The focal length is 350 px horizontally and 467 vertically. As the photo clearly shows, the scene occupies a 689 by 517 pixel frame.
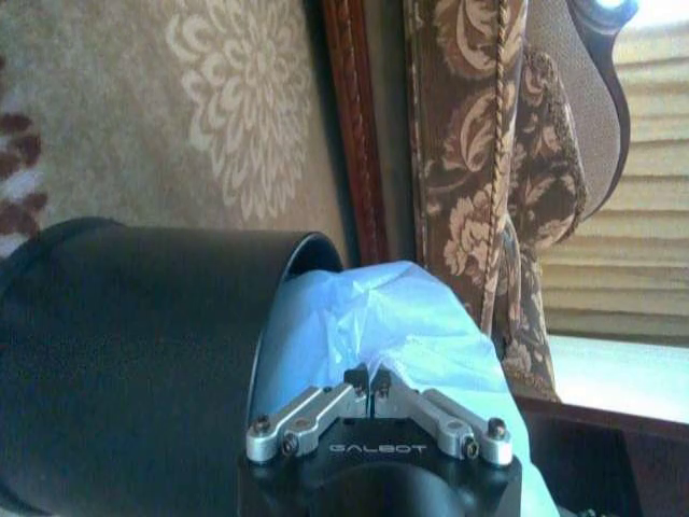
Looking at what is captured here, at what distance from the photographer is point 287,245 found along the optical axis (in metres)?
0.265

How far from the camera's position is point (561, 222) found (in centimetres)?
157.3

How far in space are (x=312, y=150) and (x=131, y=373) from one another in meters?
0.685

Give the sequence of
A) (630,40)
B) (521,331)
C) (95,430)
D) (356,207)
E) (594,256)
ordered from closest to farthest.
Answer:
(95,430) → (356,207) → (521,331) → (630,40) → (594,256)

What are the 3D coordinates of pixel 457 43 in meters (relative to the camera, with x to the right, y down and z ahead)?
(0.196, -0.298, 0.631)

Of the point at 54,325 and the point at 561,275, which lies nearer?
the point at 54,325

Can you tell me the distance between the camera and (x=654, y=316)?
2.710m

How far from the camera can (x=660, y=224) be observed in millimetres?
2336

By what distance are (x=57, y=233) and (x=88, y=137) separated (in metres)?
0.087

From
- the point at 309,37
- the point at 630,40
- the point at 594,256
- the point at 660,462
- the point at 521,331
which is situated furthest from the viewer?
the point at 594,256

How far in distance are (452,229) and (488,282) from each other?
0.194 meters

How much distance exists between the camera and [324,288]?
270mm

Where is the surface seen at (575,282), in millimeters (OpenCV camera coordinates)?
(1810, 120, 2774)

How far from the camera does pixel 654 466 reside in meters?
0.586

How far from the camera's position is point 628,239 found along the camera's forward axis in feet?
8.076

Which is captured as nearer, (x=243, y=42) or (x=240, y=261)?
(x=240, y=261)

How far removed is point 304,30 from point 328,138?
0.216 m

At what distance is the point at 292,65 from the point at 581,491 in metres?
0.824

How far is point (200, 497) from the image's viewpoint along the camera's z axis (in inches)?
9.01

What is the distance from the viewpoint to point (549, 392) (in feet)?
4.141

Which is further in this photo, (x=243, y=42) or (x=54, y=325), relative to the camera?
(x=243, y=42)

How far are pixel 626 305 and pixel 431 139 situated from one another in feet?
9.441

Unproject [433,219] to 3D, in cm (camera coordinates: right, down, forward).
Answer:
(19.7, -7.6, 81.8)
